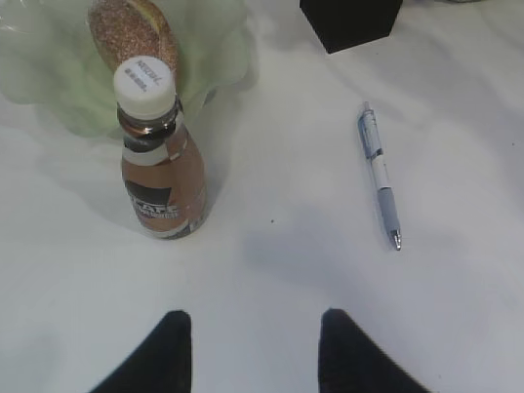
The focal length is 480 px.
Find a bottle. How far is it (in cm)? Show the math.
Pixel: (161, 161)
Edges: (122, 158), (190, 136)
Size in the image = √((190 - 122)² + (158 - 136)²) = 71 px
Actual size ≈ 4.5 cm
Distance from the camera = focal length · actual size / size in the image = 480 · 4.5 / 71 = 30.4 cm
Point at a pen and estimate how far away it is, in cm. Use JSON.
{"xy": [367, 124], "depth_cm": 43.9}
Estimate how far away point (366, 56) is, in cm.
48.7
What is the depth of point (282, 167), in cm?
42.7
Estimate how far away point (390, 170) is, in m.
0.430
